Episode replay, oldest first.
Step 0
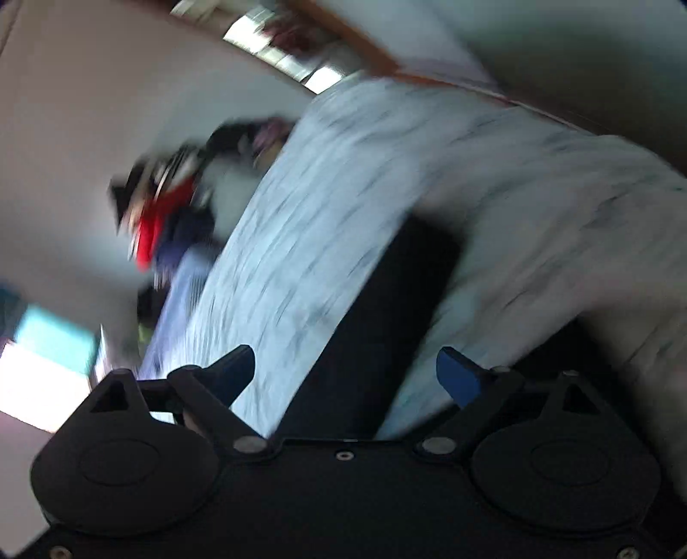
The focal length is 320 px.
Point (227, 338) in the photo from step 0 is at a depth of 530 millimeters.
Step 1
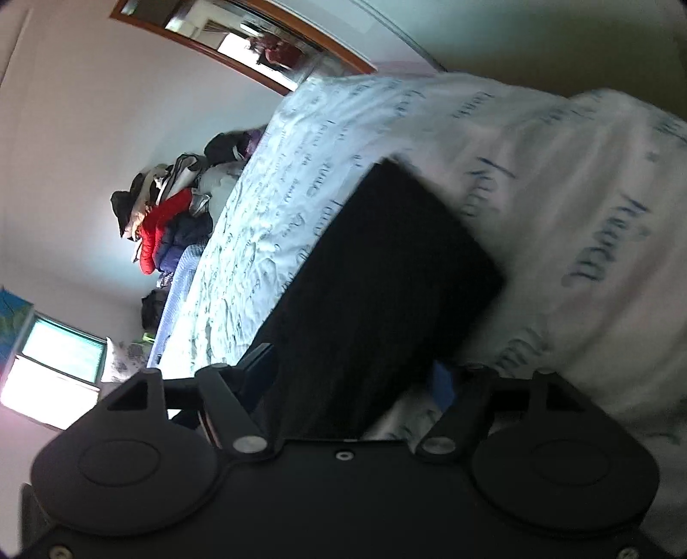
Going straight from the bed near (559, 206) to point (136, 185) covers 2776 millimeters.
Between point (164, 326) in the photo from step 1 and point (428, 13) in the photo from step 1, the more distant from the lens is point (164, 326) in the photo from step 1.
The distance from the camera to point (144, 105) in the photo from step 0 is 1814 millimeters.
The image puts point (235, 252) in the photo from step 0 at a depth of 674 millimeters.
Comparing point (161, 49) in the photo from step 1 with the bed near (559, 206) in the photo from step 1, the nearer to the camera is the bed near (559, 206) in the photo from step 1.
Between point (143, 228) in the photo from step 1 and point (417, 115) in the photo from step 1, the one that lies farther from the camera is point (143, 228) in the photo from step 1.
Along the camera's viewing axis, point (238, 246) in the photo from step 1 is 518 millimeters out.
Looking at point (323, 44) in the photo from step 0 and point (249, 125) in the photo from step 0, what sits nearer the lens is point (249, 125) in the photo from step 0.
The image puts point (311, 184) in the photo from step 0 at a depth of 466 millimeters.
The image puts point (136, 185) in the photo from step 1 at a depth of 2105 millimeters.
